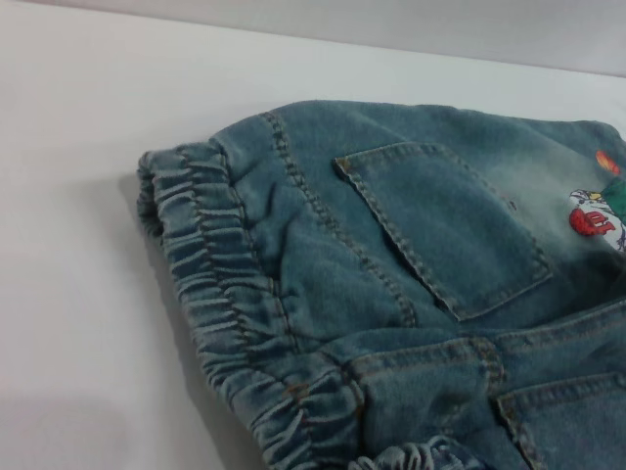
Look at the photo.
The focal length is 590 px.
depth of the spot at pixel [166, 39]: 44.2 cm
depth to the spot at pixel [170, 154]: 35.1 cm
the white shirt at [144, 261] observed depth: white shirt not found
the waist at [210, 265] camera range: 32.5 cm
